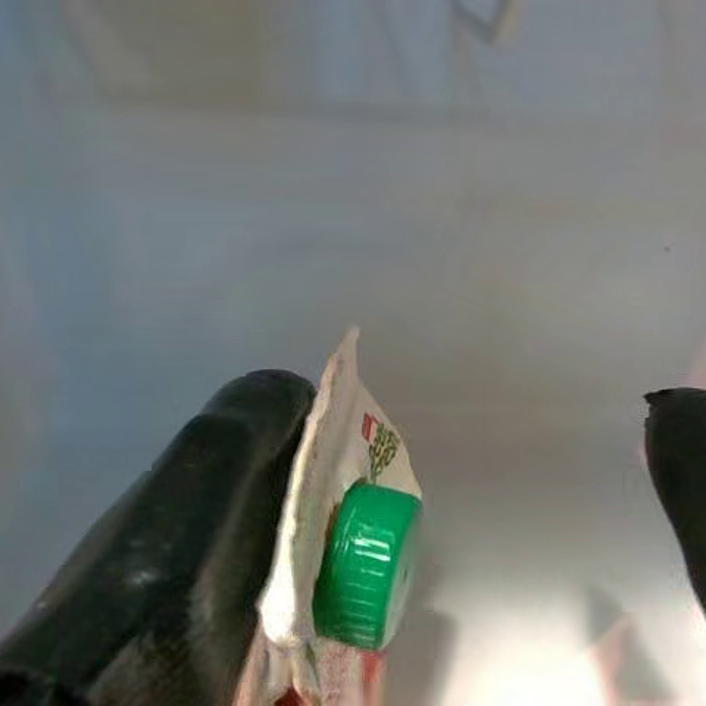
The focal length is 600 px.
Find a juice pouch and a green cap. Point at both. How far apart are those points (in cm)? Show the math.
Juice pouch: pixel (331, 603), depth ≈ 8.2 cm
Green cap: pixel (369, 555), depth ≈ 8.4 cm
Offset across the image ≈ 0.8 cm
Depth offset = 8.4 - 8.2 = 0.2 cm
Total distance = √(offset across the image² + depth offset²) = √(0.8² + 0.2²) = 0.8 cm
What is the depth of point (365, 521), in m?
0.09
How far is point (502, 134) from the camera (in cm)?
18.9
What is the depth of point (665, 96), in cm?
18.6
